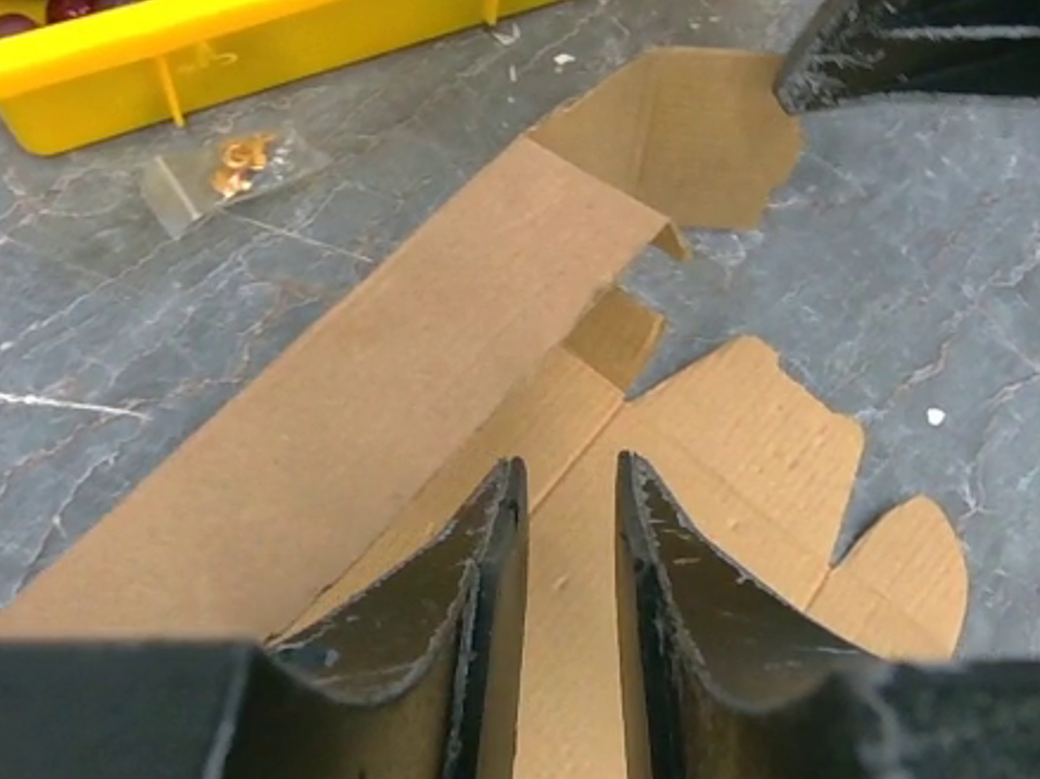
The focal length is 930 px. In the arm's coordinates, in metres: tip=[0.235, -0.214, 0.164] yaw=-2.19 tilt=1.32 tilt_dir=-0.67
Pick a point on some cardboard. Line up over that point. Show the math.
Cardboard: at (490, 343)
Going straight down, the gripper lands at: (480, 640)
Error right in the image ≈ -0.009 m
Error up in the image ≈ 0.052 m
Image right, in the arm's axes = (cos(yaw), sin(yaw)) = (cos(-2.19), sin(-2.19)) = (-0.580, -0.814)
Image up, in the arm's axes = (-sin(yaw), cos(yaw)) = (0.814, -0.580)
Move = error right · image right + error up · image up = -0.009 · (-0.580, -0.814) + 0.052 · (0.814, -0.580) = (0.048, -0.023) m
New position = tip + move = (0.235, -0.214) + (0.048, -0.023) = (0.283, -0.237) m
Length of the move = √(0.048² + (-0.023)²) = 0.053 m
Lined up to begin with (within 0.02 m)? 0.053 ≥ 0.02, so no
